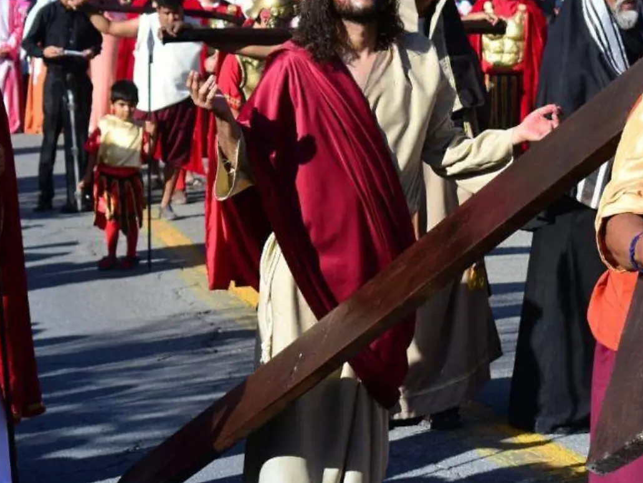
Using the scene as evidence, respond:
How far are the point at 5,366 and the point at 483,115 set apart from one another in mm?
3450

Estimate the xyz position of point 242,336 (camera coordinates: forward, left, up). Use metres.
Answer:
(9.42, 0.43, -0.51)

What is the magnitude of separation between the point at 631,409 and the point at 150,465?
2.66m

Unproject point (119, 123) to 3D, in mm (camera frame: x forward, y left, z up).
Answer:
(12069, 1393, 816)

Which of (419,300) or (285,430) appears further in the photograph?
(285,430)

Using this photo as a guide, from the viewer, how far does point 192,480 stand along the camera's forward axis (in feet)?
21.4

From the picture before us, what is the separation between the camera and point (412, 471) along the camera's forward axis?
6.68 m

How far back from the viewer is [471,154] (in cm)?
565

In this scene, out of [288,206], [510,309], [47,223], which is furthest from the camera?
[47,223]

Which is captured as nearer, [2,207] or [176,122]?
[2,207]

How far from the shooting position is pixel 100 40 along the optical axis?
1485cm

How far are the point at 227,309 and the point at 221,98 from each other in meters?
5.26

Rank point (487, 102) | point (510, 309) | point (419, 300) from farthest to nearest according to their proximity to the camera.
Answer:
1. point (510, 309)
2. point (487, 102)
3. point (419, 300)

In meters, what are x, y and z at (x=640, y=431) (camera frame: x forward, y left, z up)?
(3.11, -0.57, -0.34)

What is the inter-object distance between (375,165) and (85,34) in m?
9.70

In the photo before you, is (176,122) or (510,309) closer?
(510,309)

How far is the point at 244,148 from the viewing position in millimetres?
5257

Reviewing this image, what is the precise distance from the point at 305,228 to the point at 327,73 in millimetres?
494

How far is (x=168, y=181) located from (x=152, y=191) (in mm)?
1687

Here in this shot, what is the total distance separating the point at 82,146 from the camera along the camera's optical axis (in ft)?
48.4

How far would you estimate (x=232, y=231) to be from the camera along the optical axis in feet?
18.5

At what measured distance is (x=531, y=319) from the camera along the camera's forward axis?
7257 mm

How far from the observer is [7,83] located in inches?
861
